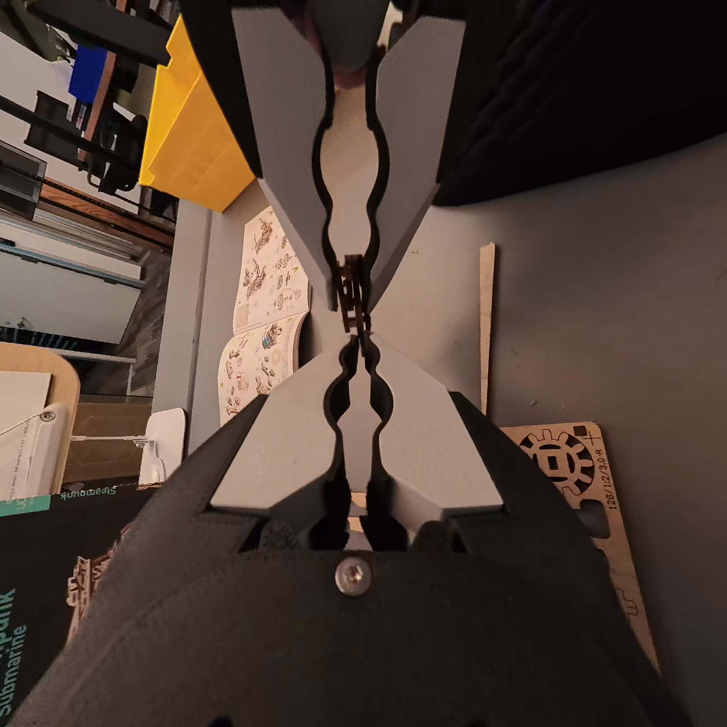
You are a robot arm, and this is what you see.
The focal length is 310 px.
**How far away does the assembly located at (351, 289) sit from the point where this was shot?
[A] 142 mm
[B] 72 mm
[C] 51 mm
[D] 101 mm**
A

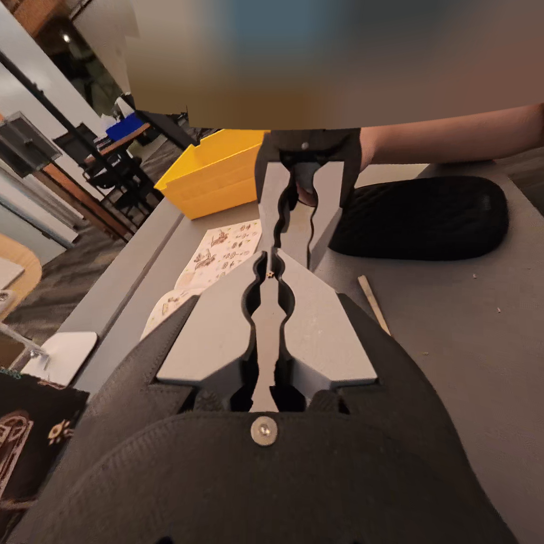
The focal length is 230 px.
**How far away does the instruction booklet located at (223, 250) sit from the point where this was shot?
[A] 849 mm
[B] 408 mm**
B

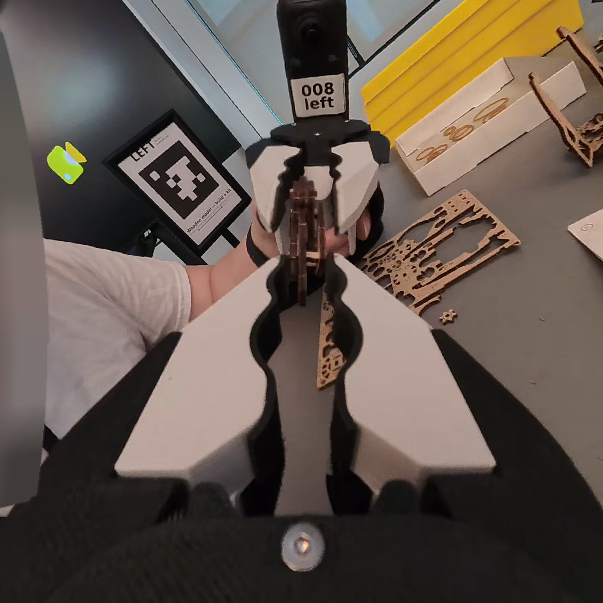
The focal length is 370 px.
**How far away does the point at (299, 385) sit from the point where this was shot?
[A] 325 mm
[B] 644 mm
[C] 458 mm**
A

